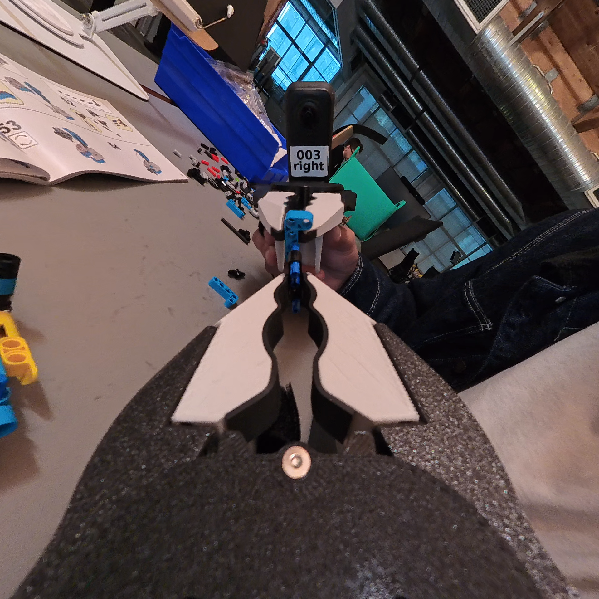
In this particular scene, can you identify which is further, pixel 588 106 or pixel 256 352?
pixel 588 106

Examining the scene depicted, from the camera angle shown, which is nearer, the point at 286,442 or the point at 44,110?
the point at 286,442

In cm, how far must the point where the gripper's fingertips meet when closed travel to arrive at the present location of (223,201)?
29.4

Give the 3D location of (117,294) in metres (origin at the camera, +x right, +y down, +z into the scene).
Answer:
(-0.121, -0.003, 0.167)

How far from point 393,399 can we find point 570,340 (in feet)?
1.034

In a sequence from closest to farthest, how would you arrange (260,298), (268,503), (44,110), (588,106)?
(268,503) < (260,298) < (44,110) < (588,106)

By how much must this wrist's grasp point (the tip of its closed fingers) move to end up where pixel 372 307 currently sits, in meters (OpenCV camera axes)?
(0.098, 0.026, 0.188)

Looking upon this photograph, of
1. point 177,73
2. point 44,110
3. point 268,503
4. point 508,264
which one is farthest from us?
point 177,73

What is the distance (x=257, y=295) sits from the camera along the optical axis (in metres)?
0.111

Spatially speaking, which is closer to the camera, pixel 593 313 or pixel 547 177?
pixel 593 313

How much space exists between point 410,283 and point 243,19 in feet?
1.719

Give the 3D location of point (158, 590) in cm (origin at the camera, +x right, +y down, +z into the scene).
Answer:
(-2.1, 4.3, 3.7)

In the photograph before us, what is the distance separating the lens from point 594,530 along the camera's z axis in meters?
0.180

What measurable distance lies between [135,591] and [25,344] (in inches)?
4.39

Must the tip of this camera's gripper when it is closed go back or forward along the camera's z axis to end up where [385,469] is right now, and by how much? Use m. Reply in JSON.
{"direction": "back", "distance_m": 0.102}

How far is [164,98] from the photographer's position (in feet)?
1.594

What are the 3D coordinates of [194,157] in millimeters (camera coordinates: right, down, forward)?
(-172, -234, 412)

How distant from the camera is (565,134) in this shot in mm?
2634

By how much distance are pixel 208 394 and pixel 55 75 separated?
41.0 cm

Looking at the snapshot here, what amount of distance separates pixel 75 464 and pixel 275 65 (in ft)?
15.353

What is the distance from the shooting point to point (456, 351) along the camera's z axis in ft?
1.082

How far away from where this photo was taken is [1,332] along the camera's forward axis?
106 mm

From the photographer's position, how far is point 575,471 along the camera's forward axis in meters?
0.202

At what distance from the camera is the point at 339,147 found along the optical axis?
211.0 cm

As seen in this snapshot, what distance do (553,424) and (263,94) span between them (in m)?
6.155

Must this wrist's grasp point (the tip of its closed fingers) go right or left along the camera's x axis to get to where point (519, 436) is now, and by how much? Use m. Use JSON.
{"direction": "right", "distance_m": 0.207}

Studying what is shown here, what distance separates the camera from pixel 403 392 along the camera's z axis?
70 mm
